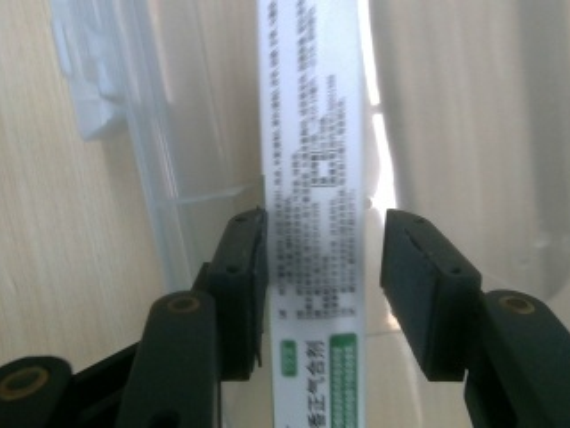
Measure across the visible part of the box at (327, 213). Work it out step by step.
Physical span ≈ 2.1 cm
Endpoints: (267, 215), (363, 212)
Span in pixels = sqrt((363 - 267)^2 + (215 - 212)^2) = 96 px
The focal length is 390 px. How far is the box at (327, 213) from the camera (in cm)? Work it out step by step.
Depth = focal length * physical span / span in pixels = 390 * 2.1 / 96 = 8.5 cm
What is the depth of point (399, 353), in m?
0.221
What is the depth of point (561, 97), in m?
0.198
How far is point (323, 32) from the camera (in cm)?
7.9
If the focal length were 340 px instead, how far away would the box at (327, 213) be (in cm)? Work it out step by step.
Depth = focal length * physical span / span in pixels = 340 * 2.1 / 96 = 7.4 cm
